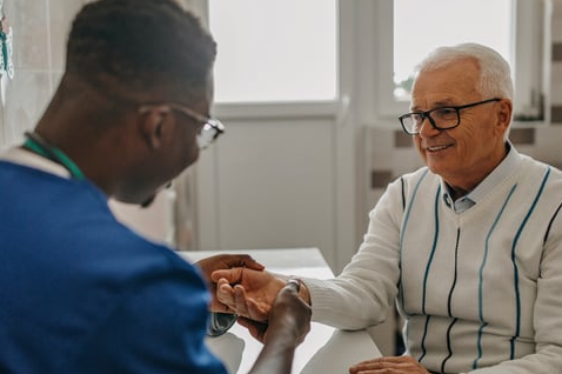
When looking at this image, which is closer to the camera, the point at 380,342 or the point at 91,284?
the point at 91,284

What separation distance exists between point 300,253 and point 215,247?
1410mm

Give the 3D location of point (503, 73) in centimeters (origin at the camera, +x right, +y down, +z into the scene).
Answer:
(45, -23, 175)

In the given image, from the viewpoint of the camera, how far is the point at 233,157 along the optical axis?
3.62m

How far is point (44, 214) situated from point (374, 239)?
1093mm

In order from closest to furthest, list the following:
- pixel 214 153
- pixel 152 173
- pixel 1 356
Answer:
pixel 1 356 < pixel 152 173 < pixel 214 153

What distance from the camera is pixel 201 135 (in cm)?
108

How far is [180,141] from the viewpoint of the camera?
102 cm

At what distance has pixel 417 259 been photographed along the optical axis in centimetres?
178

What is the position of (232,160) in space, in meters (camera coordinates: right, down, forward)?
(-0.20, -0.11, 3.62)

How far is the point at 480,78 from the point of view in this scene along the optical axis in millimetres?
1725

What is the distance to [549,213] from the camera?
5.38 feet

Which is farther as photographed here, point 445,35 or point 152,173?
point 445,35

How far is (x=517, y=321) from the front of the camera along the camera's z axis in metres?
1.63

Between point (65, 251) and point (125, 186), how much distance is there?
162 millimetres

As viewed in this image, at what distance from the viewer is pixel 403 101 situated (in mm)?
3667

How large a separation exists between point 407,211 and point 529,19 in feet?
6.70

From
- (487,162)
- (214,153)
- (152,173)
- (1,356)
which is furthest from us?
(214,153)

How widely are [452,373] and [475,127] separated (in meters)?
0.48

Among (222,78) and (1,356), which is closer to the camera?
(1,356)

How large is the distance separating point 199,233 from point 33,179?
2.73 m

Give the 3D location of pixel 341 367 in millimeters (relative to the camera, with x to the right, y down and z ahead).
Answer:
(104, 311, 1492)

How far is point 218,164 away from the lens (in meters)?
3.61
